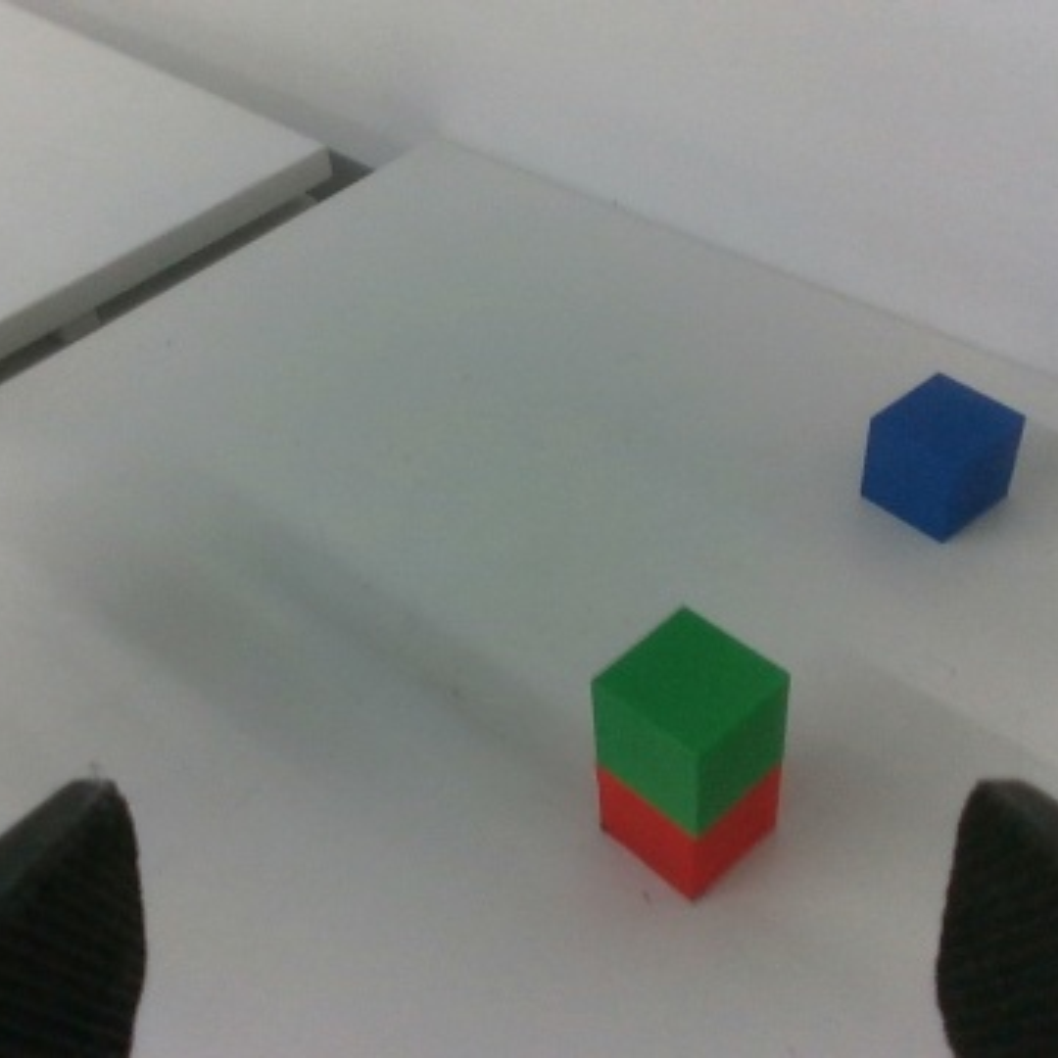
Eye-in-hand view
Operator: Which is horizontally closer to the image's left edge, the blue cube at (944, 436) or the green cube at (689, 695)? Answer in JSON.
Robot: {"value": "the green cube"}
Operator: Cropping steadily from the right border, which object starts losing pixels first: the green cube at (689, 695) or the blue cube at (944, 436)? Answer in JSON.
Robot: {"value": "the blue cube"}
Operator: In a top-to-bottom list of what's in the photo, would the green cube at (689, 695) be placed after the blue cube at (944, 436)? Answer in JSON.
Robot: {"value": "yes"}
